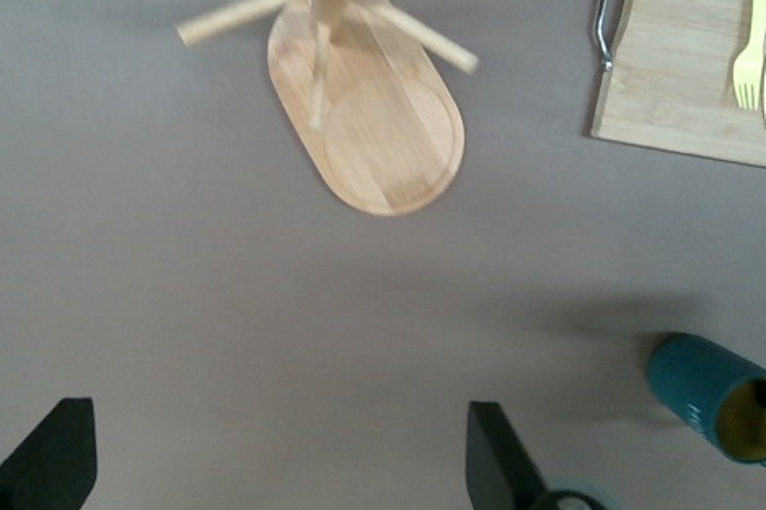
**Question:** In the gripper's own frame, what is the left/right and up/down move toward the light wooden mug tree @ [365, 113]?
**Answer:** Shift 51mm right and 104mm up.

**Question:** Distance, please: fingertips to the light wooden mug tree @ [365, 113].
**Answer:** About 433mm straight-line.

